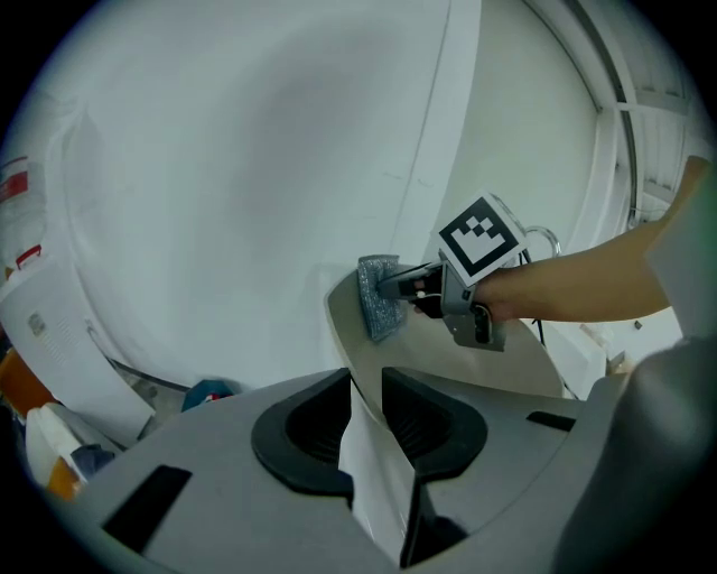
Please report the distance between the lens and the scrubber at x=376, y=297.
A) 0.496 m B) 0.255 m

B) 0.255 m

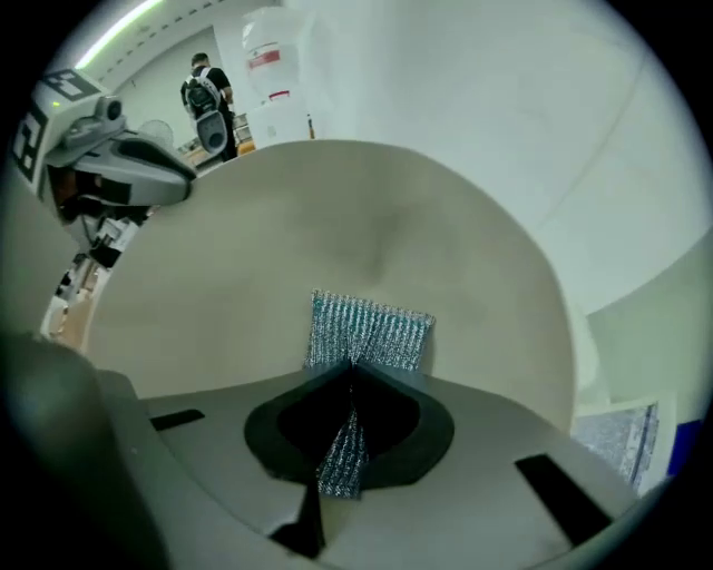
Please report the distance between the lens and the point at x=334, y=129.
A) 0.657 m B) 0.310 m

A) 0.657 m

